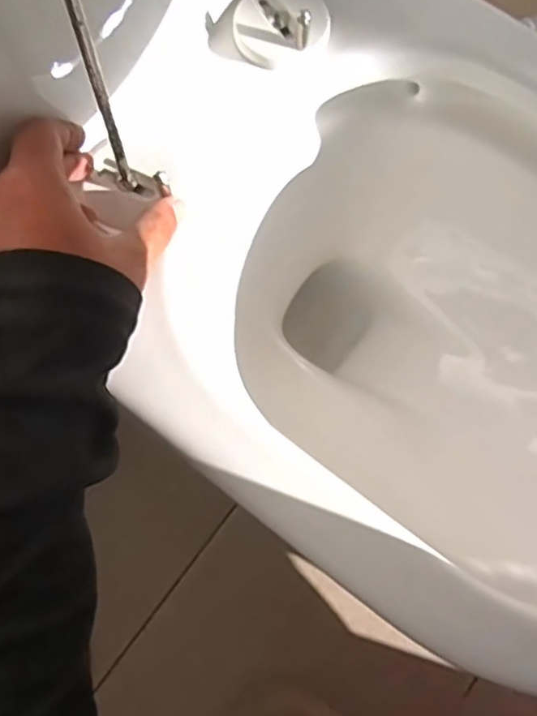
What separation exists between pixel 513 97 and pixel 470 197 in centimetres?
9.0

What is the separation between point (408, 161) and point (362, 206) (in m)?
0.052

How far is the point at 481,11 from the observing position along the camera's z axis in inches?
15.42

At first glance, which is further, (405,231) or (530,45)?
(405,231)

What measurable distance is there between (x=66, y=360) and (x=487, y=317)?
37.1 cm

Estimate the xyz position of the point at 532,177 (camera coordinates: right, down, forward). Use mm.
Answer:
(185, -127, 440)

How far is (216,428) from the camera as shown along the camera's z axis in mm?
331

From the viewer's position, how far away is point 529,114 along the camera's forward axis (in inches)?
15.79

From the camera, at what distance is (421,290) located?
53.3cm

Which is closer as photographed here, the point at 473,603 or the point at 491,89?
the point at 473,603

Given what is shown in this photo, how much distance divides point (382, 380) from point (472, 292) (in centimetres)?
10.5

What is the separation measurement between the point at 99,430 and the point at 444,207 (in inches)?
13.47

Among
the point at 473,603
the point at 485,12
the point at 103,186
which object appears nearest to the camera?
the point at 473,603

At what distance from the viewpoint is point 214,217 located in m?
0.431

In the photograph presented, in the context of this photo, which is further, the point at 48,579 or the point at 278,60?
the point at 278,60

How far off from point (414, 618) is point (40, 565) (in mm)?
182

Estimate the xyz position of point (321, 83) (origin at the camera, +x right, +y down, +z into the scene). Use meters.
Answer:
(0.035, -0.179, 0.406)

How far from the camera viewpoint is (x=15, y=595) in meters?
0.219

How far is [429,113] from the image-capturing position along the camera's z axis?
1.467 feet

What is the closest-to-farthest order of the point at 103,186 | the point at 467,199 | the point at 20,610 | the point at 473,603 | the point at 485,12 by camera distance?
the point at 20,610 < the point at 473,603 < the point at 103,186 < the point at 485,12 < the point at 467,199

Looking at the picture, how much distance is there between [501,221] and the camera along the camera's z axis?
1.551 ft

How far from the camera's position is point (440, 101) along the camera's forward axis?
43.5 cm

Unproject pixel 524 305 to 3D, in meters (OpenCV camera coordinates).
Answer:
(0.200, -0.041, 0.493)
